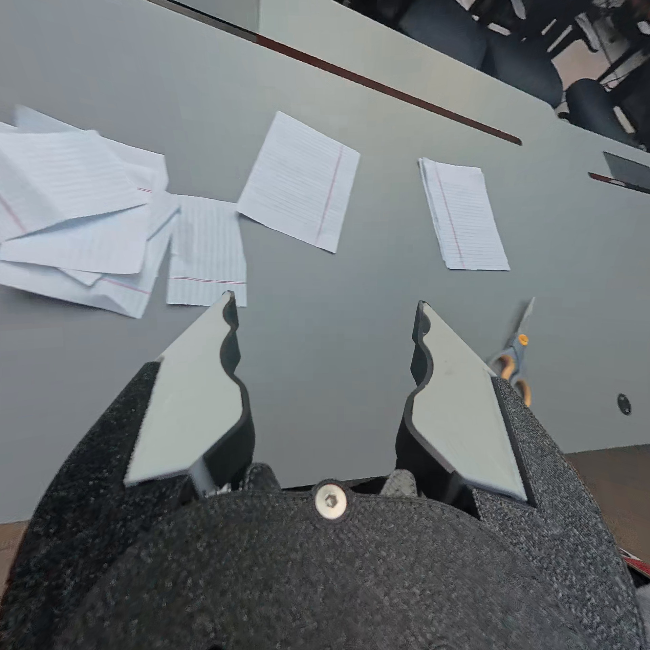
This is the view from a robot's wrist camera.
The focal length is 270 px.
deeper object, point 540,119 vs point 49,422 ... point 540,119
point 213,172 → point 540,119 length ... 76 cm
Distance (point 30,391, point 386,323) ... 34 cm
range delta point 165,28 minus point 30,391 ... 13 cm
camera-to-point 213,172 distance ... 32 cm
